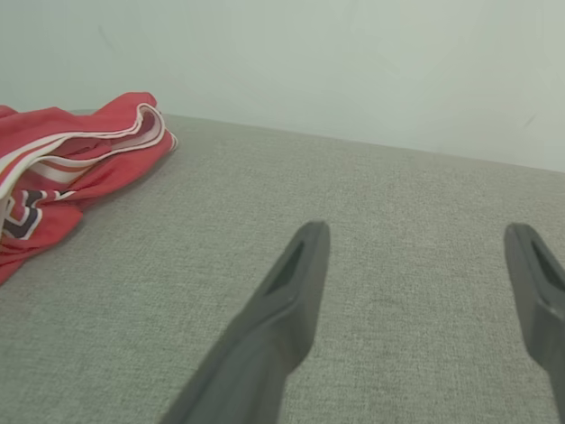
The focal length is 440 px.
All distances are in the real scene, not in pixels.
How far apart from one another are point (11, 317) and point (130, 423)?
0.303ft

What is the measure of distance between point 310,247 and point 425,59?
541mm

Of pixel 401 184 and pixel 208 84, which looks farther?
pixel 208 84

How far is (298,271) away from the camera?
0.297 ft

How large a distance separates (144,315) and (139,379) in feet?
0.12

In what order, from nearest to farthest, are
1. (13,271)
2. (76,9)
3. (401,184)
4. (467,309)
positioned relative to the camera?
(467,309)
(13,271)
(401,184)
(76,9)

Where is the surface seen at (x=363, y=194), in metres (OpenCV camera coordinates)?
(0.063, -0.014, 0.339)

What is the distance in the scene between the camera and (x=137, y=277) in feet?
0.87

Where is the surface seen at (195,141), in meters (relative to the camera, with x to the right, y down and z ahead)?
(-0.076, -0.064, 0.426)

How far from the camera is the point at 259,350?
2.96 inches

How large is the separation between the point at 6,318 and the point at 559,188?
422 mm

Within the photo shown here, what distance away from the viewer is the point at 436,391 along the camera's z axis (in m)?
0.20

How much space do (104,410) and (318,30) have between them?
50.6 cm

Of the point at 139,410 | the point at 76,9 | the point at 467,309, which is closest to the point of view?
the point at 139,410

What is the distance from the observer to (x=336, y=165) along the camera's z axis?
1.270 feet

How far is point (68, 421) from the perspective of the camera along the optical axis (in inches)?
7.86

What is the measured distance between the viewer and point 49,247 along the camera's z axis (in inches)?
11.43

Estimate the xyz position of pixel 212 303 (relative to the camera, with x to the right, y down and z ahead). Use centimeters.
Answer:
(-3.6, 4.9, 24.7)

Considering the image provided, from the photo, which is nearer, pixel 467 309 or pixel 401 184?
pixel 467 309

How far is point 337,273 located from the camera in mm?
260

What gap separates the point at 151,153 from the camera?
14.19 inches

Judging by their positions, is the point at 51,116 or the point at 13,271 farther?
the point at 51,116

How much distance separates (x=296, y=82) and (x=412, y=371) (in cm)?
48.3
